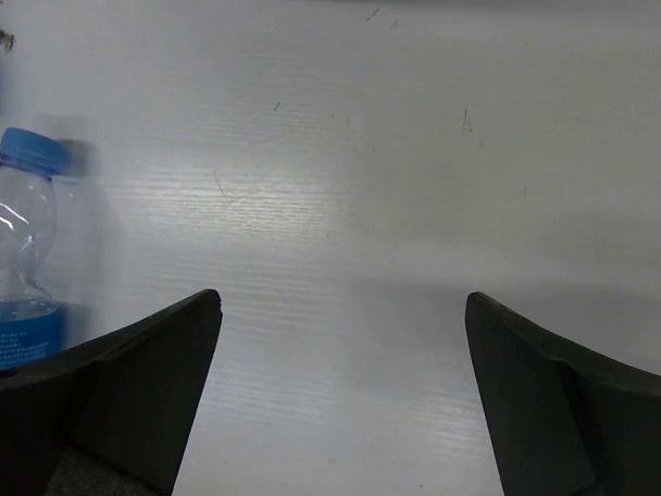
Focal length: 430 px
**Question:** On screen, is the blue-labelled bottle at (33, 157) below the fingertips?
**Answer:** No.

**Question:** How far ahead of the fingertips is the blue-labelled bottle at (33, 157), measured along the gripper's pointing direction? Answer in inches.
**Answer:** 4.9 in ahead.

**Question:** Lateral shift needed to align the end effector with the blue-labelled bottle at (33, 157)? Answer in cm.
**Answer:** Best guess: 19.3 cm left.

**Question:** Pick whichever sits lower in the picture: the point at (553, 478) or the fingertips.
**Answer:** In the picture, the point at (553, 478) appears lower than the fingertips.

